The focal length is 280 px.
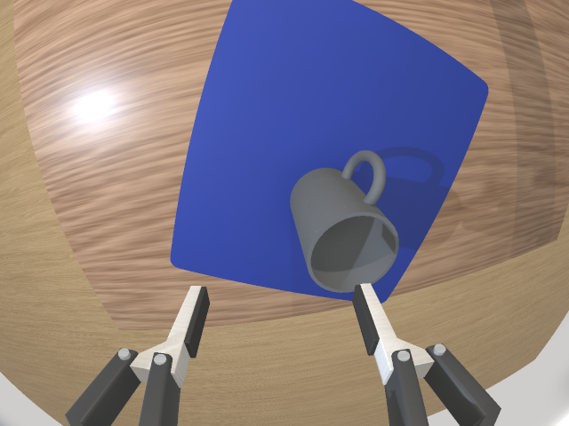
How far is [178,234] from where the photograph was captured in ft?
1.007

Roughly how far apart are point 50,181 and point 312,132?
0.324 metres

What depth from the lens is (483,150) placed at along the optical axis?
0.975 ft

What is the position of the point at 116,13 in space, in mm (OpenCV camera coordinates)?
(-170, -202, 191)

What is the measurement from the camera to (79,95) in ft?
0.727

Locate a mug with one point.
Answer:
(349, 239)

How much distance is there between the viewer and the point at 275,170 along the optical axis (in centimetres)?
28.6

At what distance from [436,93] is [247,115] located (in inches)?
8.35

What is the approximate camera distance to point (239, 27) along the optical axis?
218mm

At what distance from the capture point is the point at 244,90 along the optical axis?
0.246 meters

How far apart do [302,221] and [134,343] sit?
203.7cm

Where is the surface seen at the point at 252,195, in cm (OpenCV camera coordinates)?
(-3.4, -1.9, 29.5)

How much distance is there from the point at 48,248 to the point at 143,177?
5.443 ft

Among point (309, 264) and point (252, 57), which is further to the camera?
point (252, 57)

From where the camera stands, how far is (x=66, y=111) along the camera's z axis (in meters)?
0.226

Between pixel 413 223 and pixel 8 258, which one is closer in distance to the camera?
pixel 413 223

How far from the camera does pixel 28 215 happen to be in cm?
115.1
